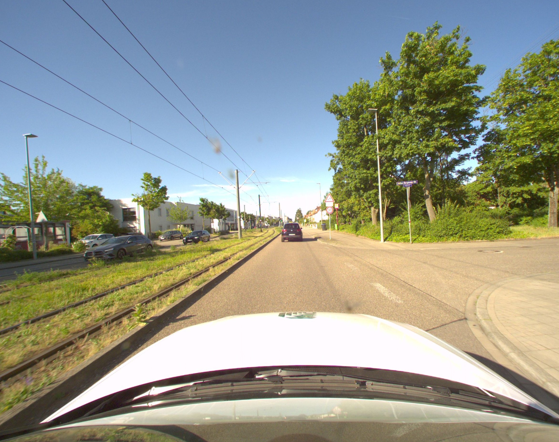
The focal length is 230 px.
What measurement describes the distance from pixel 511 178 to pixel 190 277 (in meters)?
20.8

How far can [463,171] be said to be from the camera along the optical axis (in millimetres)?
17556

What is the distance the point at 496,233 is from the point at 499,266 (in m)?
8.75

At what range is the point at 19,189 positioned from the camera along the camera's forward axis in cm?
1897

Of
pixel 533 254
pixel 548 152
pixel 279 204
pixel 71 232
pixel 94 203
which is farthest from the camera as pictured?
pixel 279 204

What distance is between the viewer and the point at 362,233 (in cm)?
1871

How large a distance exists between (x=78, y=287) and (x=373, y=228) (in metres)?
16.7

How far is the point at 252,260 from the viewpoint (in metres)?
10.3

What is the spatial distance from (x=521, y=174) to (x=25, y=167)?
36844 millimetres

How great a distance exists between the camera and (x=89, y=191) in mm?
40413

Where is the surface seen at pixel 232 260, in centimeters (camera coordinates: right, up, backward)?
(-199, -166, -1006)

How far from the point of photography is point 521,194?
35311 mm

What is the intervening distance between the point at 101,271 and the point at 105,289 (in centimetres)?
397

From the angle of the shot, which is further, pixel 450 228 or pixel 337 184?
pixel 337 184

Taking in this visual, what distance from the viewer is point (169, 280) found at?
6710 millimetres

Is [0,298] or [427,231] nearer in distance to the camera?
[0,298]

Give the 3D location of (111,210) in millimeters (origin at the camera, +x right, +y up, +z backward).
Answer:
(-29478, 1727, -43205)

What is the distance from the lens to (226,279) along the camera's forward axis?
22.1 feet

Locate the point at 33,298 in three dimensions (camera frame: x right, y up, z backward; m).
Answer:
(-5.60, -1.76, -5.69)

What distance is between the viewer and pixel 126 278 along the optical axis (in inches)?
289

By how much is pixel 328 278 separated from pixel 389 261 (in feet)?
11.7

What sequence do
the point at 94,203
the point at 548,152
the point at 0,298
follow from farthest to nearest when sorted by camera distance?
the point at 94,203
the point at 548,152
the point at 0,298

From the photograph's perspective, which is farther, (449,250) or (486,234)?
(486,234)
